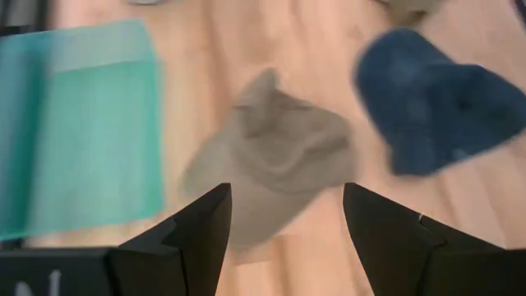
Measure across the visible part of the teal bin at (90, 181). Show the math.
Actual span ≈ 26.3 cm
Edges: (76, 28), (82, 227)
Span in the image = √((82 - 76)² + (227 - 28)²) = 199 px
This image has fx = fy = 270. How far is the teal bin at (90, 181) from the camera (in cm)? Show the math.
Depth = focal length × actual span / span in the image = 270 × 26.3 / 199 = 35.7 cm
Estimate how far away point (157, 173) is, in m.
0.34
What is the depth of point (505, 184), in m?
0.33
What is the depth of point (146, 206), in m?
0.33
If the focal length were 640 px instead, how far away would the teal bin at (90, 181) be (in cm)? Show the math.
Depth = focal length × actual span / span in the image = 640 × 26.3 / 199 = 84.6 cm
